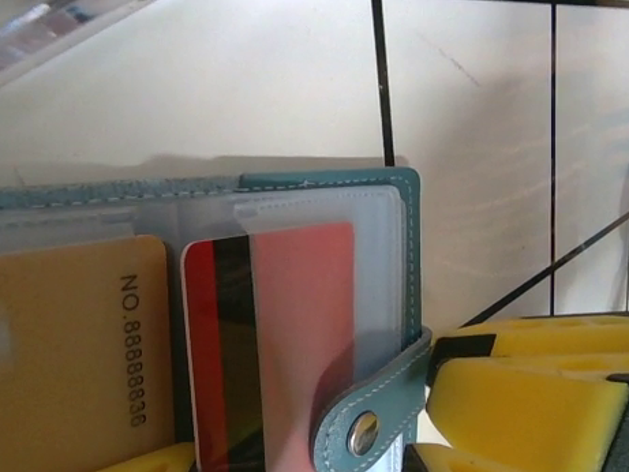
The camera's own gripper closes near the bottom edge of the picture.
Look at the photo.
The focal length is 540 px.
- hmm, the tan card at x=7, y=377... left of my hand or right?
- left
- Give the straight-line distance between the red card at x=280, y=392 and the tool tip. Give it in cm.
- approximately 1.5 cm
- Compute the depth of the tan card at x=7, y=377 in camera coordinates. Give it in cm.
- approximately 7.0 cm
